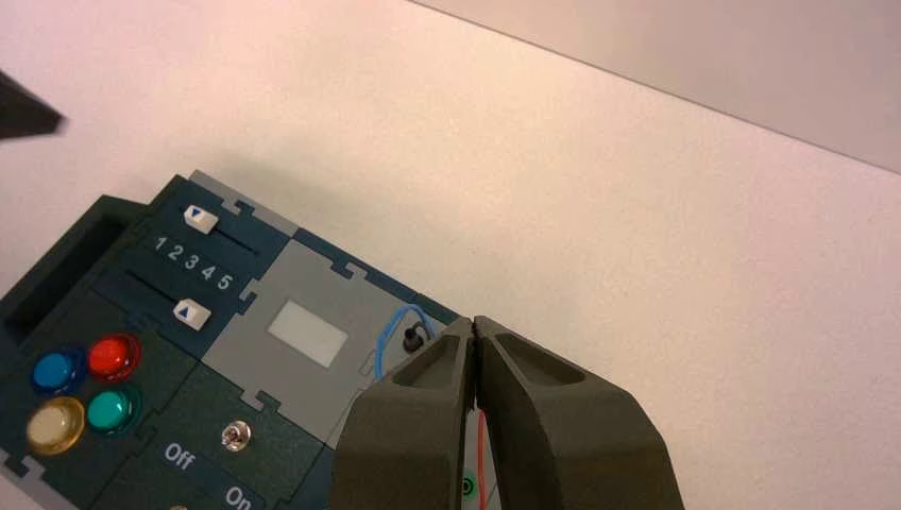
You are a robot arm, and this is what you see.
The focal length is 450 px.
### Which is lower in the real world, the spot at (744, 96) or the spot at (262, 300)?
the spot at (744, 96)

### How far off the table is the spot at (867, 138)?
0.025 meters

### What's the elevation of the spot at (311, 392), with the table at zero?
0.085 meters

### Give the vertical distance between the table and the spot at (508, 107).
0.000 meters

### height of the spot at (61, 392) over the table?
0.087 meters

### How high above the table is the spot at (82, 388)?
0.086 meters

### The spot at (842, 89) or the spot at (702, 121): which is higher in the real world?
the spot at (842, 89)

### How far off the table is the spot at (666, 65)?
0.032 meters

